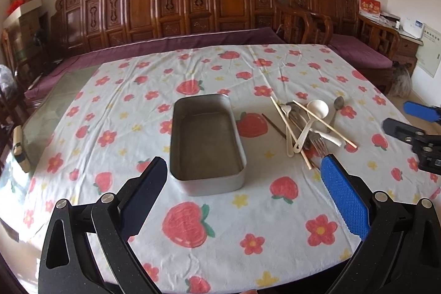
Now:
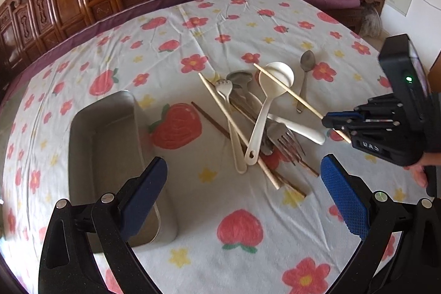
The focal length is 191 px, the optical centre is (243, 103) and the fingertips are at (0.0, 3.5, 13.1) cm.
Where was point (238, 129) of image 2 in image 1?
[292, 132]
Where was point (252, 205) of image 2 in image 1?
[294, 176]
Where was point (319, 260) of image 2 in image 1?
[330, 218]
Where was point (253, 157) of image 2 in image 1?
[299, 148]
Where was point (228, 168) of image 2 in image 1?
[282, 153]
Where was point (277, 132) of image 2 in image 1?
[315, 138]
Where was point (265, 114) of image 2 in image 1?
[308, 127]
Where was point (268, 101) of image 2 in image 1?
[311, 121]
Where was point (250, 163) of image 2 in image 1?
[296, 152]
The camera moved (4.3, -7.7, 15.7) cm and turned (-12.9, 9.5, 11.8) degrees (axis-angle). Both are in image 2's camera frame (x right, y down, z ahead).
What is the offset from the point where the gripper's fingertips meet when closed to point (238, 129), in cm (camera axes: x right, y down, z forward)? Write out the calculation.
Match in image 1: (292, 132)
Lens distortion: small
Corrected for the turn = (292, 132) rotated by (12.9, -9.5, -11.8) degrees = (260, 82)
Parallax in y = 82 − 129 = -47 px
Pixels from centre = 82 − 103 = -21 px
Depth = (focal length × move down − pixels from centre × move ahead) / parallax = (191 × (-7.7) − (-21) × 15.7) / (-47) = (-1470.7 − (-329.7)) / (-47) = -1141 / (-47) = 24.3 cm
Right of the camera = (x − centre x) × depth / focal length = (238 − 243) × 24.3 / 191 = -0.6 cm
Down from the camera = (y − centre y) × depth / focal length = (129 − 103) × 24.3 / 191 = 3.3 cm
From the fingertips = (right, down, depth) − fingertips = (-0.6, 3.3, 24.3) − (0.0, 3.5, 13.1) = (-0.6, -0.2, 11.2) cm
Is that point where the fingertips would close? no
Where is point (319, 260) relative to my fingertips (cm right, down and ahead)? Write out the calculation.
Match in image 1: (330, 218)
Lens distortion: too large to triangulate
Depth ≈ 14.6 cm
Right of the camera ≈ 8.4 cm
Down from the camera ≈ 17.4 cm
From the fingertips = (right, down, depth) − fingertips = (8.4, 17.4, 14.6) − (0.0, 3.5, 13.1) = (8.4, 13.9, 1.5) cm
Is that point where the fingertips would close? no
